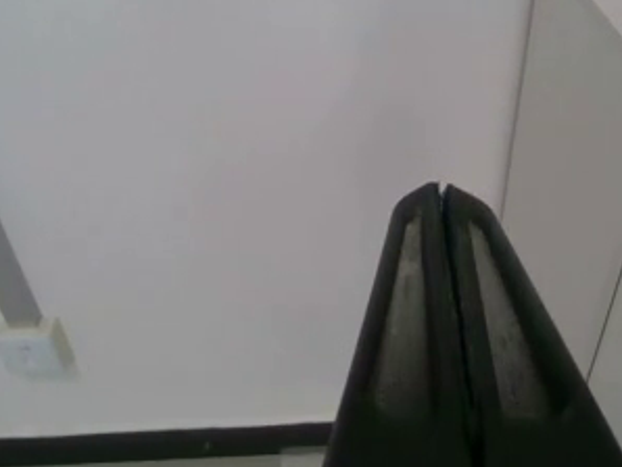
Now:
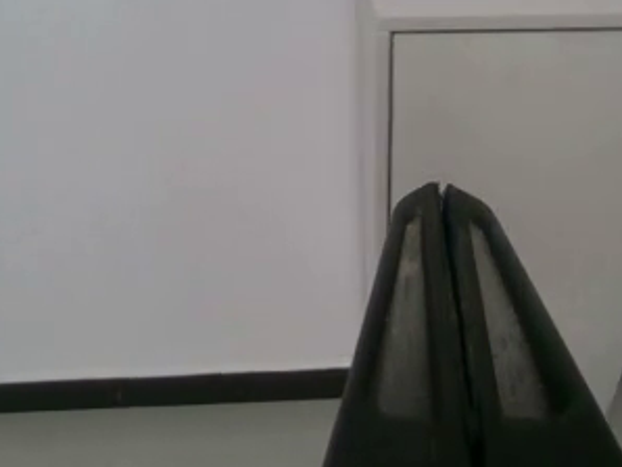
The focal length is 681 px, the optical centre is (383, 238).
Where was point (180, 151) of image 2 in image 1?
[304, 196]
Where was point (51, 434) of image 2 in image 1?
out of view
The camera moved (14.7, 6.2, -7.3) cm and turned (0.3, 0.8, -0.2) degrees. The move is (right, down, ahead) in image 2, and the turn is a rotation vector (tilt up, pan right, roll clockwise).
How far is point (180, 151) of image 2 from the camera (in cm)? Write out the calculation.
Same point in image 1: (304, 196)
Lens distortion: small
Without the rotation = (304, 196) rotated by (-0.3, -0.8, 0.2) degrees = (295, 199)
Shift in x = 295 - 180 = 115 px
Pixels from centre = 295 - 383 = -88 px
Depth = (focal length * move right - pixels from centre * move ahead) / shift = (681 * 14.7 - (-88) * (-7.3)) / 115 = (10010.7 - 642.4) / 115 = 9368.3 / 115 = 81.5 cm
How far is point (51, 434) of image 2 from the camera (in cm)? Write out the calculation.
Same point in image 1: out of view, so can't triangulate
Depth ~ 106.8 cm
